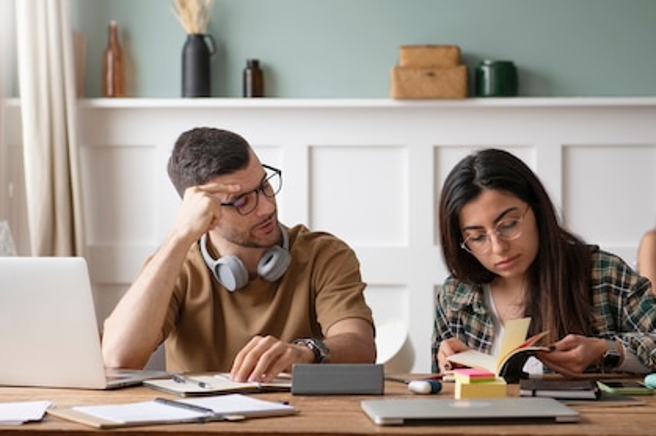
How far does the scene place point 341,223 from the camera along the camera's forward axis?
477cm

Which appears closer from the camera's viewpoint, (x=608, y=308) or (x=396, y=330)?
(x=608, y=308)

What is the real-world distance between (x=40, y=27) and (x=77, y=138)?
1.68 feet

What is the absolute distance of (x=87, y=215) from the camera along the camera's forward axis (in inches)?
191

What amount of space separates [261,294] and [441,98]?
7.00ft

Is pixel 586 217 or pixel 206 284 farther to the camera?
pixel 586 217

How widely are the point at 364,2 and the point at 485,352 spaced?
251 cm

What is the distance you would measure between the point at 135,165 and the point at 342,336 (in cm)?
249

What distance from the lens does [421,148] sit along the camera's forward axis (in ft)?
15.5

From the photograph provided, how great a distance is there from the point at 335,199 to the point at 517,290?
226cm

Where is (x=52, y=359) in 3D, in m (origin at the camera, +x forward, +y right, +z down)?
(2.22, -0.50, 0.26)

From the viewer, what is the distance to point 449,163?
470cm

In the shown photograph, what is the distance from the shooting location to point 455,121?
4680mm

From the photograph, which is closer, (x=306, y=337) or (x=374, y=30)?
(x=306, y=337)

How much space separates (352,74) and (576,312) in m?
2.50

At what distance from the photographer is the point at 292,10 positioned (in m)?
4.79

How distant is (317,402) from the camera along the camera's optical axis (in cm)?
206

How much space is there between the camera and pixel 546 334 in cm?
239

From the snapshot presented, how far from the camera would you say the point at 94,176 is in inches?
191

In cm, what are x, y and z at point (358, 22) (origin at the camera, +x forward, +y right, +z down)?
(477, 12, -76)

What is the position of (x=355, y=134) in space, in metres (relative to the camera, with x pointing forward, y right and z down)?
(4.73, 0.11, -0.32)
